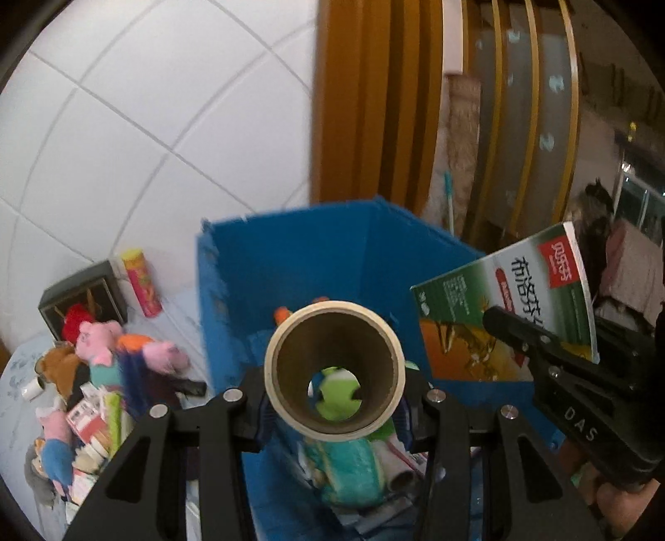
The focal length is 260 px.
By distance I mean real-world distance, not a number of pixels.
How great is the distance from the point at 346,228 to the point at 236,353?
17.52 inches

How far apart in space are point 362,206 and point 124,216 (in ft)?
2.22

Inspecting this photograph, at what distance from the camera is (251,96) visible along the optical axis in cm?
57.2

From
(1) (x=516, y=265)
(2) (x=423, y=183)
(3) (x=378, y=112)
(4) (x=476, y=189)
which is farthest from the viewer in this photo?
(4) (x=476, y=189)

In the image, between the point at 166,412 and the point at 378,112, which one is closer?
the point at 166,412

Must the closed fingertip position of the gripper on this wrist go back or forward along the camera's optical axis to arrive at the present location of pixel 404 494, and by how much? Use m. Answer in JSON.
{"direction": "forward", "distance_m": 0.143}

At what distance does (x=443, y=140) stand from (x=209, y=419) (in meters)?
1.15

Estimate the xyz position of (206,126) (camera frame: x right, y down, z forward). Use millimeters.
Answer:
(-352, -436, 557)

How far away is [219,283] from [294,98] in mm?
678

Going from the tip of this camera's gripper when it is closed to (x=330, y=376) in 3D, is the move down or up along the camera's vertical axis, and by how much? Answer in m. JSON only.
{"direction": "down", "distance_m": 0.125}

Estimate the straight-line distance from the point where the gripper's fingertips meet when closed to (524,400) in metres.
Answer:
0.37

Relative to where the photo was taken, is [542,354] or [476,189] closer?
[542,354]

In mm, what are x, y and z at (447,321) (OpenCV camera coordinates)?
(82, 28, 167)

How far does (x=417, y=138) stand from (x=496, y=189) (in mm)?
607

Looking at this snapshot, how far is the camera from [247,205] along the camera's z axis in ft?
2.48

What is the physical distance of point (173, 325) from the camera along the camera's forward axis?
60.4cm

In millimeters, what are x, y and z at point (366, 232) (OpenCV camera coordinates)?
(85, -121, 614)

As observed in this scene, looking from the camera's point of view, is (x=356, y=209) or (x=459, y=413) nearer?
(x=459, y=413)

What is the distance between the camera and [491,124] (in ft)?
2.96

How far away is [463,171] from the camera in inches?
37.82

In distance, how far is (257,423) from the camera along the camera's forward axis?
71 mm

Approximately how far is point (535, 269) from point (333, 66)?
0.75 metres

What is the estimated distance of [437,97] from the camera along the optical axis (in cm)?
71.0

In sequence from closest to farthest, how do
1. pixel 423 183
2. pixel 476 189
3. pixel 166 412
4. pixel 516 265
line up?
1. pixel 166 412
2. pixel 516 265
3. pixel 423 183
4. pixel 476 189

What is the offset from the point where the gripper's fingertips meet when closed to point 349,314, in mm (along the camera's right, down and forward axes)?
(6, -24, -49)

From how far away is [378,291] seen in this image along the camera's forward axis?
62.0cm

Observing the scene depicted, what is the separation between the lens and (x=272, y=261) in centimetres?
53.7
